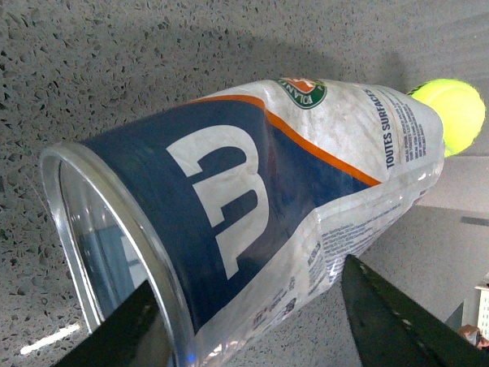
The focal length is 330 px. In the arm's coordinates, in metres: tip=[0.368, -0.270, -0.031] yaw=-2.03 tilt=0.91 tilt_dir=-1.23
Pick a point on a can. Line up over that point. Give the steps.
Can: pixel (231, 199)
Going straight down, the gripper lands at: (256, 267)
Error right in the image ≈ -0.019 m
Error up in the image ≈ 0.021 m
Image right, in the arm's axes = (cos(yaw), sin(yaw)) = (cos(-2.03), sin(-2.03)) = (-0.443, -0.896)
Image up, in the arm's axes = (-sin(yaw), cos(yaw)) = (0.896, -0.443)
Move = error right × image right + error up × image up = -0.019 × (-0.443, -0.896) + 0.021 × (0.896, -0.443) = (0.027, 0.008) m
Goal = tip + move = (0.368, -0.270) + (0.027, 0.008) = (0.395, -0.262) m
Distance to move = √(0.027² + 0.008²) = 0.028 m
Already lined up (within 0.02 m)? 0.028 ≥ 0.02, so no
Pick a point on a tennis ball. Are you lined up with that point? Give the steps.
Tennis ball: pixel (459, 105)
Going straight down, the gripper lands at: (256, 267)
Error right in the image ≈ 0.226 m
Error up in the image ≈ 0.112 m
Image right, in the arm's axes = (cos(yaw), sin(yaw)) = (cos(-2.03), sin(-2.03)) = (-0.443, -0.896)
Image up, in the arm's axes = (-sin(yaw), cos(yaw)) = (0.896, -0.443)
Move = error right × image right + error up × image up = 0.226 × (-0.443, -0.896) + 0.112 × (0.896, -0.443) = (0.000, -0.252) m
Goal = tip + move = (0.368, -0.270) + (0.000, -0.252) = (0.368, -0.522) m
Distance to move = √(0.000² + (-0.252)²) = 0.252 m
Lined up (within 0.02 m)? 0.252 ≥ 0.02, so no
